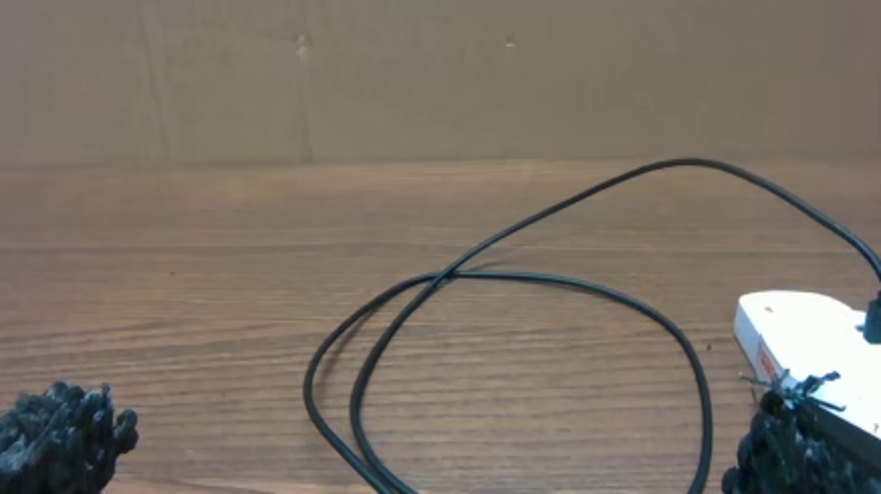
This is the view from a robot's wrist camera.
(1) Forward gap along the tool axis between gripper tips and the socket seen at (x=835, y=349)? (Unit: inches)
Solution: 6.2 in forward.
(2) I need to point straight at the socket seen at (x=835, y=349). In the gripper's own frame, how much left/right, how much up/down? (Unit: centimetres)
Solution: Shift 17.4 cm to the right and 11.5 cm down.
